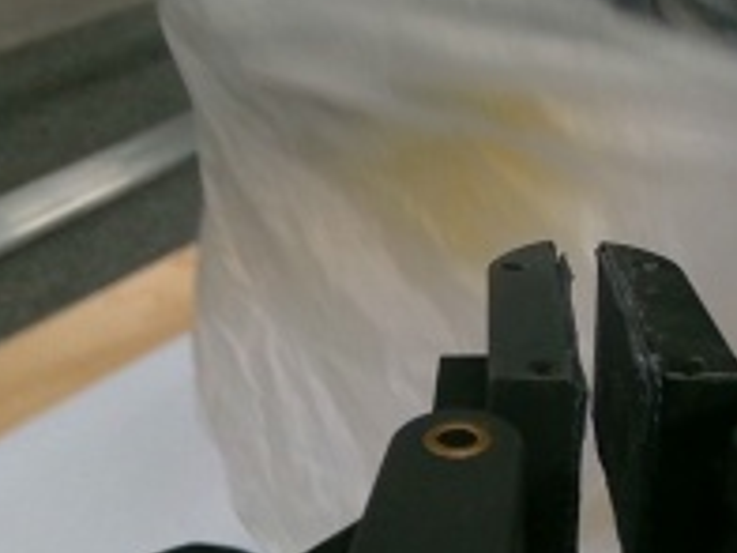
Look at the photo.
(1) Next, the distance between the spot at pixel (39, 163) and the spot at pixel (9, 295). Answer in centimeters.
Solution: The distance is about 23.9 cm.
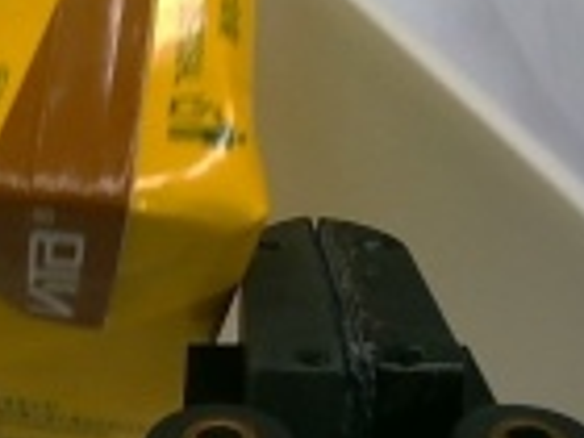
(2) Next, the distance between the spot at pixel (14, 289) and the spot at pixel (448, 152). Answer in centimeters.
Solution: The distance is about 6.9 cm.
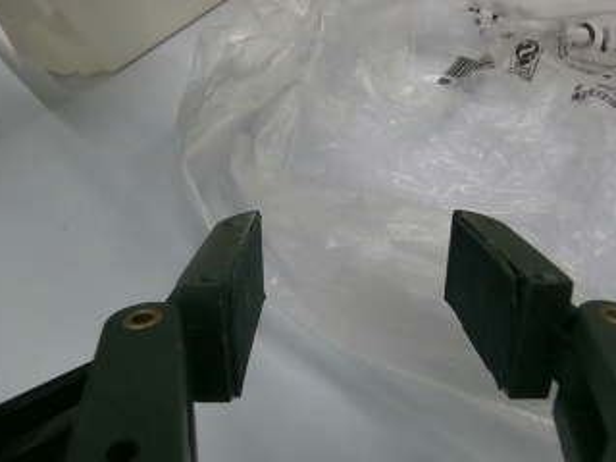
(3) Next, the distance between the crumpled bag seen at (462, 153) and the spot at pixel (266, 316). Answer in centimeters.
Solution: The distance is about 12.4 cm.
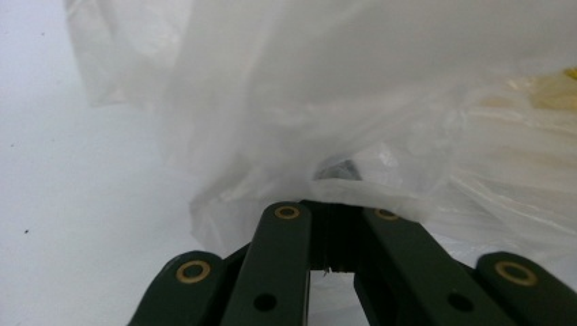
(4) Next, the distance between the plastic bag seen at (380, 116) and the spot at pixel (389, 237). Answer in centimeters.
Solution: The distance is about 6.6 cm.
